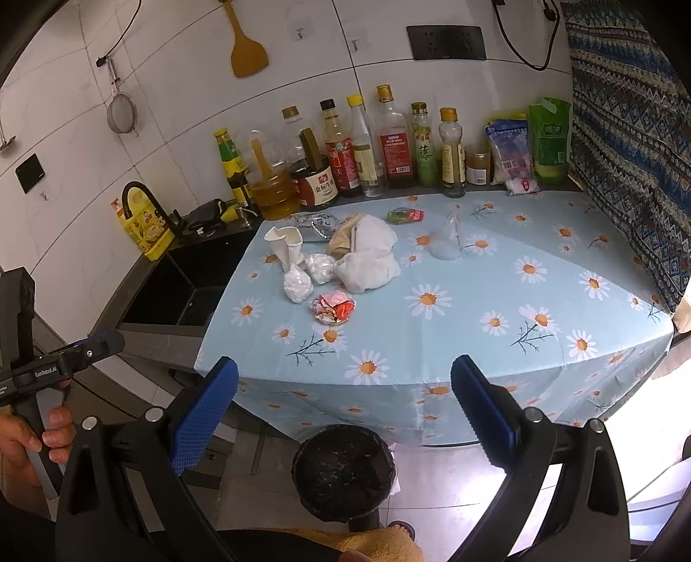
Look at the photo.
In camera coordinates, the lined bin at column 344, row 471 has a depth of 605 millimeters.
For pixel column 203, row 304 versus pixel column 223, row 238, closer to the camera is pixel column 223, row 238.
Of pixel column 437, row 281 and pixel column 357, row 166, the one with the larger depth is pixel column 357, row 166.
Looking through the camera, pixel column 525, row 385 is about 281 millimeters away.
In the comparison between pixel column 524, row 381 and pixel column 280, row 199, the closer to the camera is pixel column 524, row 381.
